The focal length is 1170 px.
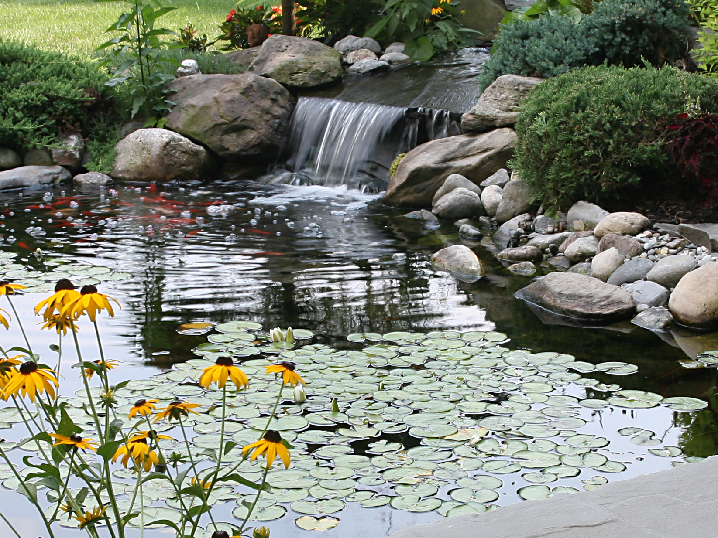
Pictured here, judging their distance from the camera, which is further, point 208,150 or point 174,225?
point 208,150

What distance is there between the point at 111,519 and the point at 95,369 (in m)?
1.35

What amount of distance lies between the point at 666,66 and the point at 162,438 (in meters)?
5.68

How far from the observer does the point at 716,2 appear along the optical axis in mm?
7312

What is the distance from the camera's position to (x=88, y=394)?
7.12 ft

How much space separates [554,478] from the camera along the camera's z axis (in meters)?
3.67

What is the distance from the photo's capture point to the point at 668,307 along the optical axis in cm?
569

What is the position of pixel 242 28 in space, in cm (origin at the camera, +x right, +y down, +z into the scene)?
(-129, -268, 1310)

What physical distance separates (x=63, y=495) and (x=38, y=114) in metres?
8.73

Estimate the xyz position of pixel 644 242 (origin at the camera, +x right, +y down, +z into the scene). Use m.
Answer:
(1.63, -0.15, 6.70)

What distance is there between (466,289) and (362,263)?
839mm

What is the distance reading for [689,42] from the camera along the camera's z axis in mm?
9632

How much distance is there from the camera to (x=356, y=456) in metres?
3.84

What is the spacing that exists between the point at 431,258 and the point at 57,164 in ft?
14.9

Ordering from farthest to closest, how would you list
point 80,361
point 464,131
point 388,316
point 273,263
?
point 464,131 > point 273,263 > point 388,316 > point 80,361

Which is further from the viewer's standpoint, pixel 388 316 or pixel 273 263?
pixel 273 263

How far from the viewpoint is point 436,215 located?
8.34m

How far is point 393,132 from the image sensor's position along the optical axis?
9.79m

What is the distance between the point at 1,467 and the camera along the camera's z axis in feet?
12.8

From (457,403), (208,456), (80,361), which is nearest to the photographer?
(80,361)

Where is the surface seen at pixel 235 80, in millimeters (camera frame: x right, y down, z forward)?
(-1089, -1662, 10392)

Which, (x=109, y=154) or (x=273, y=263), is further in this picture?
(x=109, y=154)

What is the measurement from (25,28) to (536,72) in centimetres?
814
